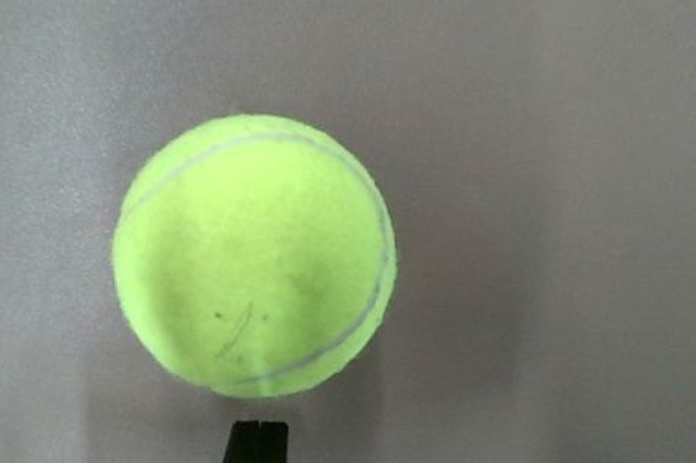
Query: I'm wondering whether the yellow-green tennis ball is less wide than 1 inch. (Y/N)
Result: N
Query: Camera-to-yellow-green tennis ball range? A rough figure will do. Say it as you would aloud.
Result: four inches
